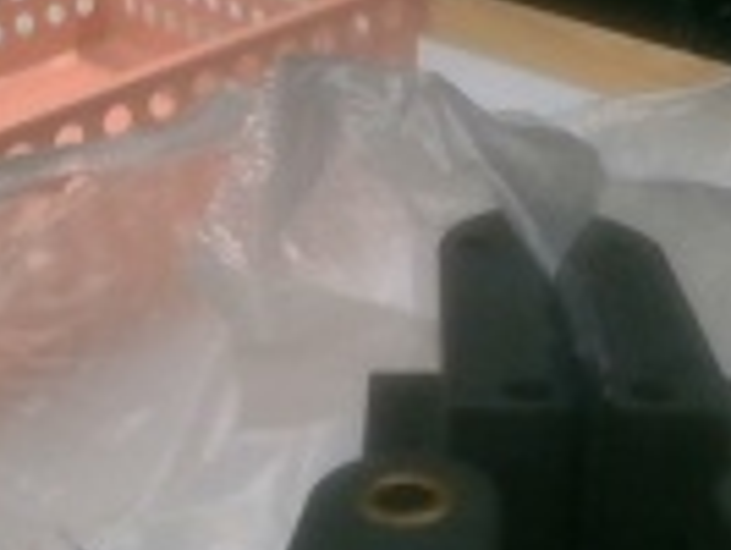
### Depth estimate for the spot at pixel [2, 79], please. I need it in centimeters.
52.1 cm

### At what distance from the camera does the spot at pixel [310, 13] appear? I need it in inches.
14.2 in

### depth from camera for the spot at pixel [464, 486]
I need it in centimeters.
7.3 cm

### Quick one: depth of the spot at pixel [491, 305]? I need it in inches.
3.7 in

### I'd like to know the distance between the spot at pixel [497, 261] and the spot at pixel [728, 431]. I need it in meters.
0.033 m

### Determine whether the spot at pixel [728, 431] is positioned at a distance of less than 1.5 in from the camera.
no

